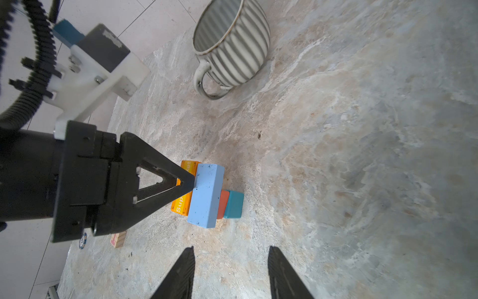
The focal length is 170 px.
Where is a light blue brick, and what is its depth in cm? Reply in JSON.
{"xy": [206, 194], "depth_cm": 17.1}
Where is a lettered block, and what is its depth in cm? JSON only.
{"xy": [118, 239], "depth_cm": 34.4}
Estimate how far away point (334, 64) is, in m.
0.189
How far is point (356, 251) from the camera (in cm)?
14.1
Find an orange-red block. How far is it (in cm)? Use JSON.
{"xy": [223, 204], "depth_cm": 18.5}
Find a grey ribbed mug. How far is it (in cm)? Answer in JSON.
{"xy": [229, 44], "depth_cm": 19.3}
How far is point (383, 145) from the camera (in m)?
0.148
